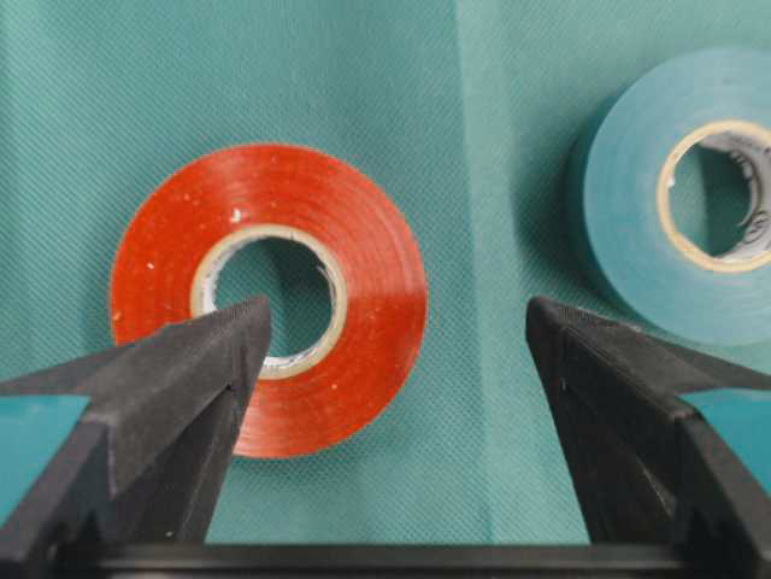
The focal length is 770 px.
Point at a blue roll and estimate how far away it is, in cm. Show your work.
Location: (707, 97)
Edges: (669, 62), (669, 331)
Apparent span = 331 - 62 = 269 px
Physical span ≈ 6.5 cm
Distance from the camera = focal length × physical span / apparent span = 770 × 6.5 / 269 = 18.6 cm
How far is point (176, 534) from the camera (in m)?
0.123
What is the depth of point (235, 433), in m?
0.146
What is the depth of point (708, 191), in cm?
20.4
